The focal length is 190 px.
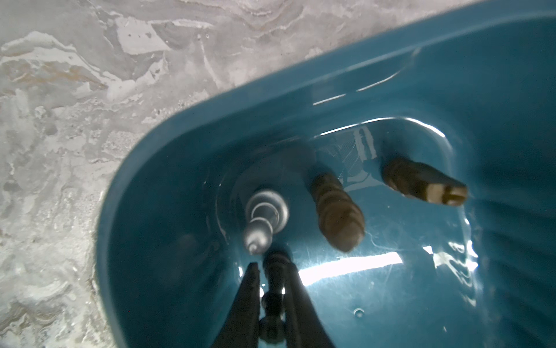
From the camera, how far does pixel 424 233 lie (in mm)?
105

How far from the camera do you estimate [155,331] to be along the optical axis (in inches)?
2.78

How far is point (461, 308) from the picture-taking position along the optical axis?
0.108 m

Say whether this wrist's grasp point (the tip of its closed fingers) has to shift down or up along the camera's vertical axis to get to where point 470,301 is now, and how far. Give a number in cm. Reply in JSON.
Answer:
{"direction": "down", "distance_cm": 2.0}

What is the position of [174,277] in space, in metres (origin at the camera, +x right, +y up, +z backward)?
(-0.042, -0.044, -0.082)

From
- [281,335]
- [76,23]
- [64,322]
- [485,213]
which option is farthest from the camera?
[64,322]

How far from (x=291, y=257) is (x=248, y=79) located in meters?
0.101

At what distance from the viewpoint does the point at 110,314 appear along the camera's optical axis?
0.061m

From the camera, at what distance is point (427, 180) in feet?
0.247

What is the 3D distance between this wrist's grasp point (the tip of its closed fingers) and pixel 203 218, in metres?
0.046

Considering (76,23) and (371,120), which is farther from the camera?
(76,23)

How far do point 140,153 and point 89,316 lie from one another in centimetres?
17.8

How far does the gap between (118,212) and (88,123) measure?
11.2 cm

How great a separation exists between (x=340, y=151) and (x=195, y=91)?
0.091 meters

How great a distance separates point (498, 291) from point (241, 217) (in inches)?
5.56

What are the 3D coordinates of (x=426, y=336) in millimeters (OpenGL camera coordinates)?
(88, -93, -112)

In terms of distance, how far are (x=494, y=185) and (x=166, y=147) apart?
0.448 ft

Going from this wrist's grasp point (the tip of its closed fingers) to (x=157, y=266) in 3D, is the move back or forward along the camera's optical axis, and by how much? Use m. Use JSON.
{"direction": "back", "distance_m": 0.020}

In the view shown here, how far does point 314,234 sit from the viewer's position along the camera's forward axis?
11.3 cm

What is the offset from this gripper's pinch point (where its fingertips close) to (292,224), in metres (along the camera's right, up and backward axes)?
(0.011, 0.018, -0.018)

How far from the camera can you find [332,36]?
103 mm

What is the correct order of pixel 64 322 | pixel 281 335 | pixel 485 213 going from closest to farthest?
pixel 281 335, pixel 485 213, pixel 64 322

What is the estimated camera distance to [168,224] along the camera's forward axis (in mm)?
80

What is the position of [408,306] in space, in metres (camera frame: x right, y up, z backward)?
(0.077, -0.076, -0.111)

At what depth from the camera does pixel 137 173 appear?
0.054 meters

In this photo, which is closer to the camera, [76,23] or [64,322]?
[76,23]

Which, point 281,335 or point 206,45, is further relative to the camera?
point 206,45
